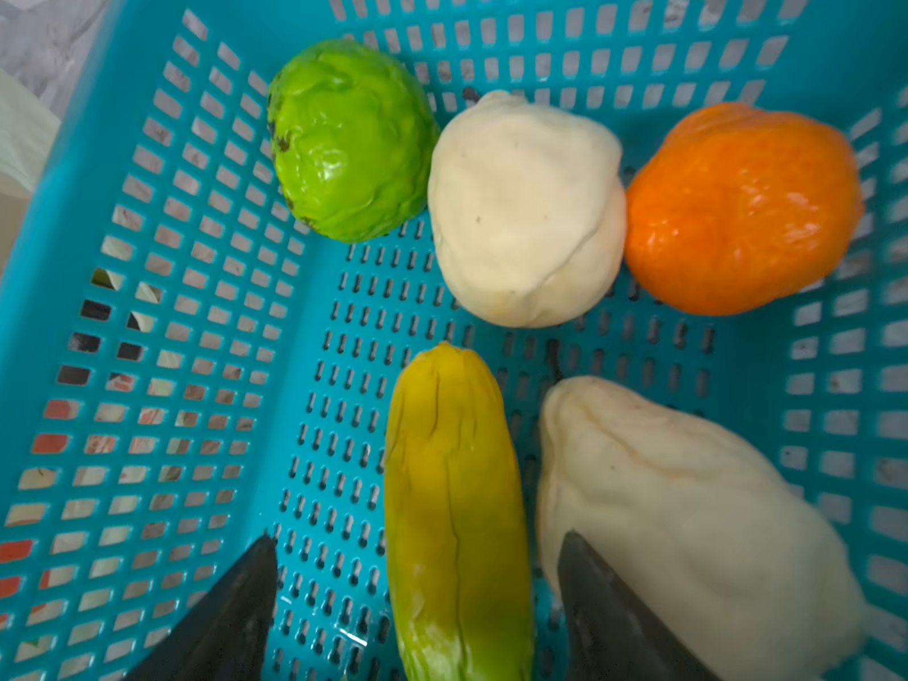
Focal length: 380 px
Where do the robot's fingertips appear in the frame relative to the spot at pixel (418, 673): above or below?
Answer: Above.
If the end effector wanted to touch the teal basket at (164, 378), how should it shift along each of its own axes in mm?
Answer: Left: 99mm / up: 6mm / forward: 67mm.
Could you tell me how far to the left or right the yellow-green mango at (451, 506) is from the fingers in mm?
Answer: Right: 10mm.
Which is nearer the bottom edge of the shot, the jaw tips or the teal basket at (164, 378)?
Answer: The jaw tips.
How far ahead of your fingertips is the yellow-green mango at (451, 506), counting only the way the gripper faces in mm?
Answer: 15mm.
